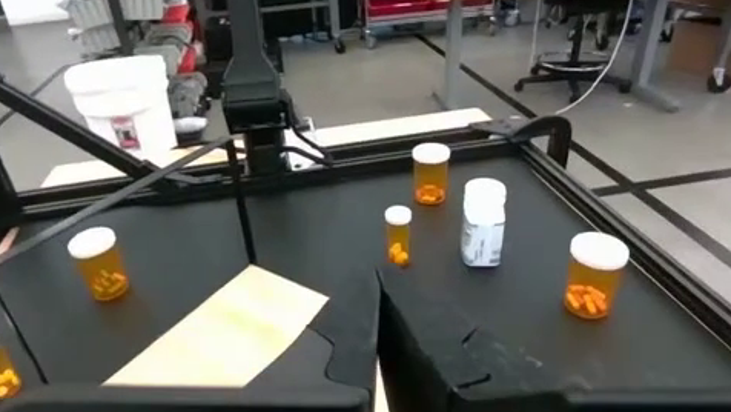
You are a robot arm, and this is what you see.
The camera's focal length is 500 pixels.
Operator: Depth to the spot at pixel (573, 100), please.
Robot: 3.206 m
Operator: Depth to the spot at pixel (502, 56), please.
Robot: 4.084 m
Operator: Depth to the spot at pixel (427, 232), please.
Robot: 0.592 m
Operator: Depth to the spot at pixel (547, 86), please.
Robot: 3.415 m
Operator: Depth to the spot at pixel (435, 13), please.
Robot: 4.687 m
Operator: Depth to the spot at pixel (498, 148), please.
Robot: 0.743 m
